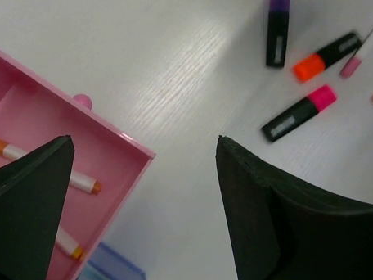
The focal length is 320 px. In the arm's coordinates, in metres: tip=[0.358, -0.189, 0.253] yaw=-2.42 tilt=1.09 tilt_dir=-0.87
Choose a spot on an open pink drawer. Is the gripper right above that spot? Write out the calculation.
Open pink drawer: pixel (112, 133)
Going straight down, the gripper lands at: (140, 157)
Error right in the image ≈ -0.022 m
Error up in the image ≈ 0.018 m
Image right, in the arm's axes = (cos(yaw), sin(yaw)) = (cos(-2.42), sin(-2.42)) = (-0.751, -0.661)
Image up, in the arm's axes = (-sin(yaw), cos(yaw)) = (0.661, -0.751)
Move = error right * image right + error up * image up = -0.022 * (-0.751, -0.661) + 0.018 * (0.661, -0.751) = (0.028, 0.001) m
Goal = tip + move = (0.358, -0.189) + (0.028, 0.001) = (0.386, -0.188) m
Length of the move = sqrt(0.028^2 + 0.001^2) = 0.028 m
Lined up (within 0.02 m)? 0.028 >= 0.02, so no
